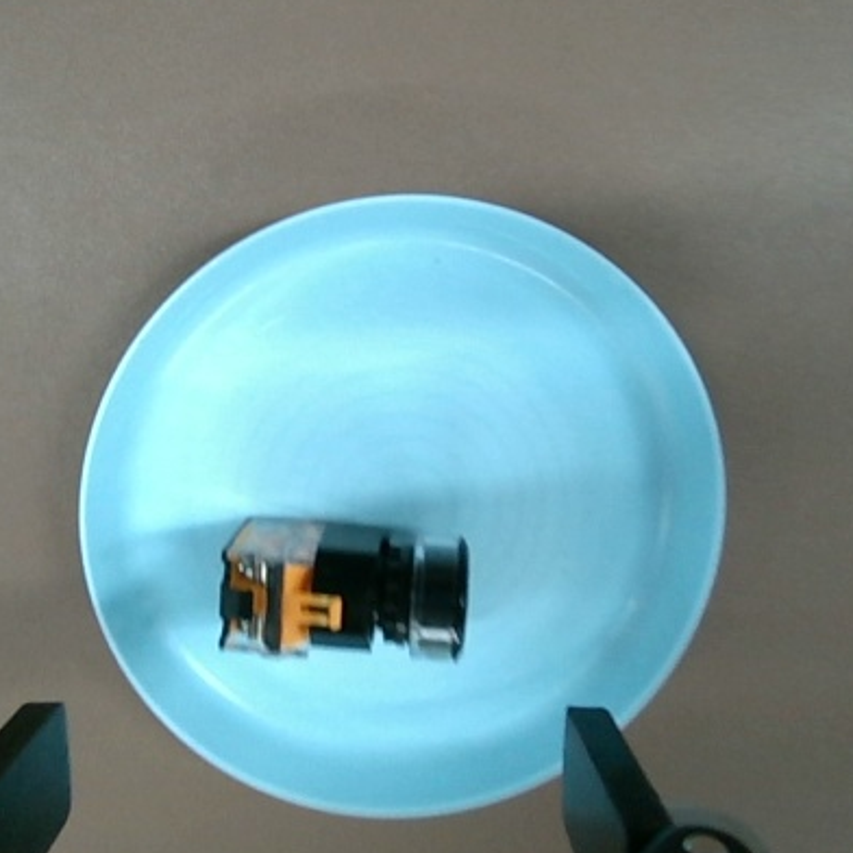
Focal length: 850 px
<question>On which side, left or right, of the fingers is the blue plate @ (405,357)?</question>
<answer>right</answer>
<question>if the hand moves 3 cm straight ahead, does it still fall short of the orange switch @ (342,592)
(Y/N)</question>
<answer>Y</answer>
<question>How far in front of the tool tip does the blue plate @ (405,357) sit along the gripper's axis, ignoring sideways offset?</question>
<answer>~91 mm</answer>
